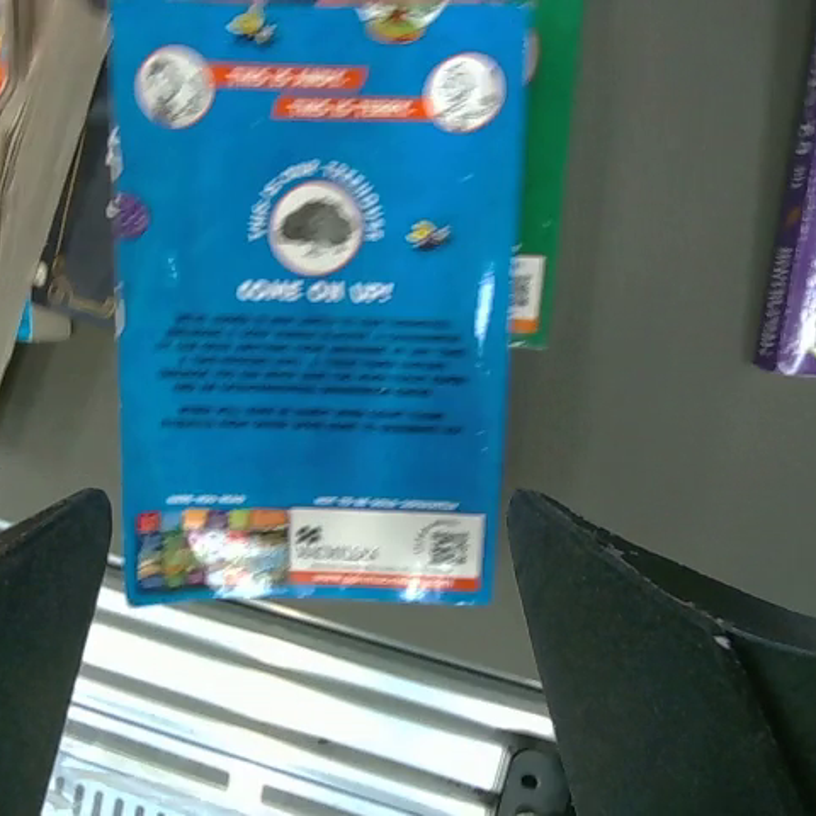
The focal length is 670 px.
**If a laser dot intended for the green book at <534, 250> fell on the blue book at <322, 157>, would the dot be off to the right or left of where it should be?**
Left.

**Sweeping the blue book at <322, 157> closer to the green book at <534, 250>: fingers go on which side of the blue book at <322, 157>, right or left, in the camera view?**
Left.

